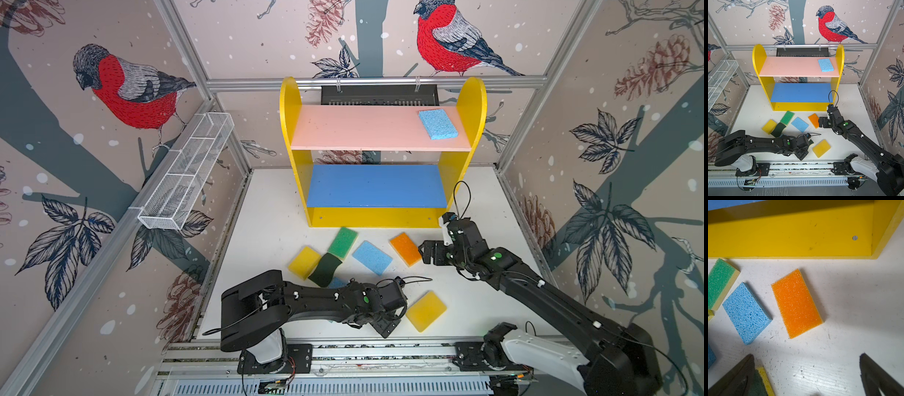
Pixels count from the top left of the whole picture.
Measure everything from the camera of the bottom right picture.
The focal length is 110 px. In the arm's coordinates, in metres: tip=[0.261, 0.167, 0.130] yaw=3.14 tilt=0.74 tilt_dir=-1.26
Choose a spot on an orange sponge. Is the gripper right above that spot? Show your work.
Orange sponge: at (796, 303)
Spot straight below the gripper: (823, 339)
Error right in the picture ≈ -0.047 m
Error up in the picture ≈ 0.064 m
Picture right, in the arm's axes = (cos(yaw), sin(yaw)) = (cos(3.14), sin(3.14)) = (-1.000, 0.002)
Picture up, in the arm's axes = (-sin(yaw), cos(yaw)) = (-0.002, -1.000)
Move = error right × picture right + error up × picture up = -0.047 × (-1.000, 0.002) + 0.064 × (-0.002, -1.000) = (0.047, -0.064) m
Goal = tip + move = (0.261, 0.167) + (0.047, -0.064) = (0.308, 0.103) m
Length of the move = √(0.047² + (-0.064)²) = 0.079 m
Lined up (within 0.02 m)? 0.079 ≥ 0.02, so no
